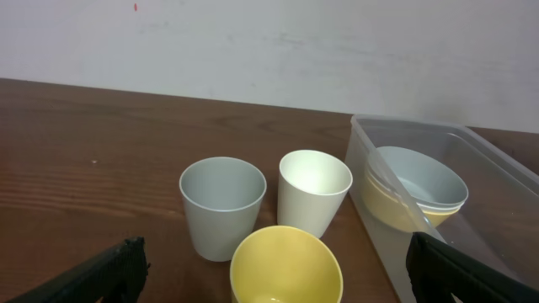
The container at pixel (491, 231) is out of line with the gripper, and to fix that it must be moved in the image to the left.
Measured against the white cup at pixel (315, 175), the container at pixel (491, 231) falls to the right in the image.
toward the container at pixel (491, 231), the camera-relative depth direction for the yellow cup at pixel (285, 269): farther
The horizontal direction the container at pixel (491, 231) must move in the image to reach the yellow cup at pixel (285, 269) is left.
